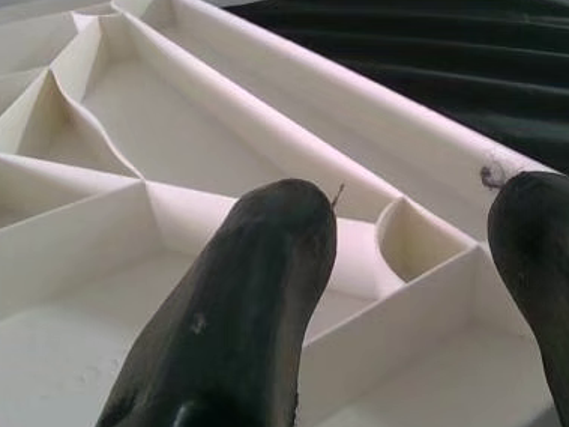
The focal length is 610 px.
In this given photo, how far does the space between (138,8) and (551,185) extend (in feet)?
1.424

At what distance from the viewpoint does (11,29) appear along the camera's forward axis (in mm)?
424

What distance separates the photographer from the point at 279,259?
0.074 meters

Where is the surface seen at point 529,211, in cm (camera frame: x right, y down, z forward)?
(3.4, 0.0, 8.1)

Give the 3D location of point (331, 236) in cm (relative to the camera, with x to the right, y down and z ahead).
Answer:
(0.7, 0.4, 9.6)

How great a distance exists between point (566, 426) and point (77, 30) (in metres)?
0.421

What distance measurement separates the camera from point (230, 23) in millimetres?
415

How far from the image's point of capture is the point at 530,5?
1.634 ft

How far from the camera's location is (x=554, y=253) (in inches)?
2.83

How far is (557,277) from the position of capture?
0.072 m

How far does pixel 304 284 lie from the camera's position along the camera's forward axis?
3.09 inches

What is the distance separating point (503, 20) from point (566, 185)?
0.441 metres

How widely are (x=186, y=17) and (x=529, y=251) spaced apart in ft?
1.393

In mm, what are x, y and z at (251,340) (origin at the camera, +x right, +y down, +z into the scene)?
(-3, 13, 63)

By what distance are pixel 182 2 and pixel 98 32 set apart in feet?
0.232

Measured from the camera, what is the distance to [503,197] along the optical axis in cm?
9.3

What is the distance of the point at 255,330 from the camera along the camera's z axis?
0.209 feet
